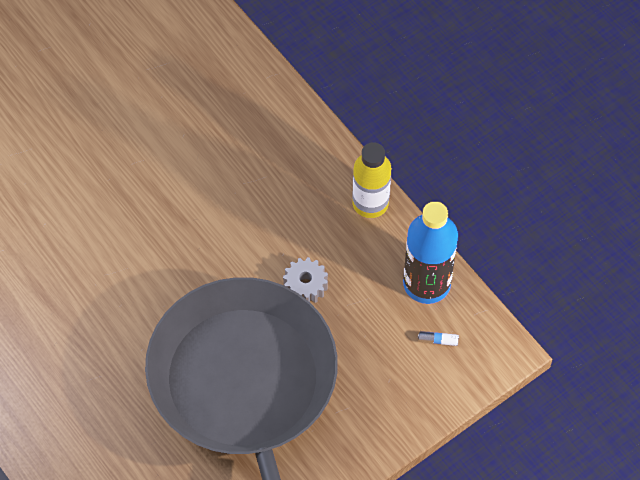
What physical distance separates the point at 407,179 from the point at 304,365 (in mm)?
1229

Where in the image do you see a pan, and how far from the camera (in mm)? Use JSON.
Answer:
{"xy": [242, 367], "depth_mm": 2496}

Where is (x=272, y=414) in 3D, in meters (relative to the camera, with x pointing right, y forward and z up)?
(-0.059, 2.467, -0.218)

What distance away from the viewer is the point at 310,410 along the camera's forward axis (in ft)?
8.06

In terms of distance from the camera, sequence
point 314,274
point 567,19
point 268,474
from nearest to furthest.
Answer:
1. point 268,474
2. point 314,274
3. point 567,19

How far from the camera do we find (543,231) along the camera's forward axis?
3.63 metres

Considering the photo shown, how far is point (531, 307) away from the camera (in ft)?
11.69

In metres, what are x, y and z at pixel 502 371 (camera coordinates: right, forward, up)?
(0.231, 2.499, -0.167)

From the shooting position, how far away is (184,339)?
251.3cm

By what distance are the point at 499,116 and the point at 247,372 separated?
1.38 m

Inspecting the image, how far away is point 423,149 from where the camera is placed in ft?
12.18

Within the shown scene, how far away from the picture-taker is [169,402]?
246.4cm

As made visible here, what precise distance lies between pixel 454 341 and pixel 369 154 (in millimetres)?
261

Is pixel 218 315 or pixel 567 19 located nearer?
pixel 218 315

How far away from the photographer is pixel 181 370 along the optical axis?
249.4cm

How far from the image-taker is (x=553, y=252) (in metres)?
3.61

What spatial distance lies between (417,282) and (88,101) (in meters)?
0.53

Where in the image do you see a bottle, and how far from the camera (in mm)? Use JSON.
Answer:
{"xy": [371, 181], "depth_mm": 2514}
